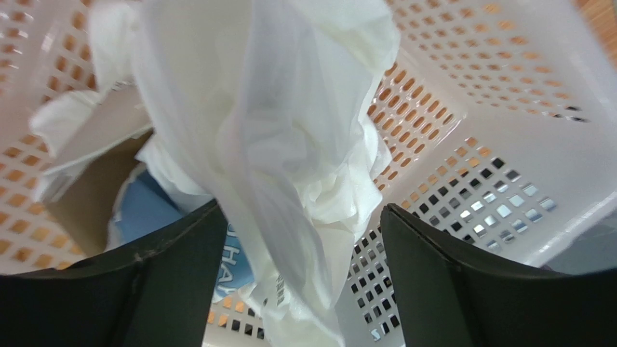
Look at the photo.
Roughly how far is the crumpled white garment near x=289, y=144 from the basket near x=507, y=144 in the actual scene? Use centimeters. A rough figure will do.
~17 centimeters.

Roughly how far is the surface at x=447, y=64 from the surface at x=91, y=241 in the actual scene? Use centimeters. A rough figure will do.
~23 centimeters.

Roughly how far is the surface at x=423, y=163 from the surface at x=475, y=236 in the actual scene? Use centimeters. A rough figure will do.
~7 centimeters.

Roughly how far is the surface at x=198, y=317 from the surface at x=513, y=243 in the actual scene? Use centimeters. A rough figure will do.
~20 centimeters.

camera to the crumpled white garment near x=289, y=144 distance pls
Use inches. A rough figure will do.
~5 inches.

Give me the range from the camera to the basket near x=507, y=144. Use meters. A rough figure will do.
~0.21 meters.

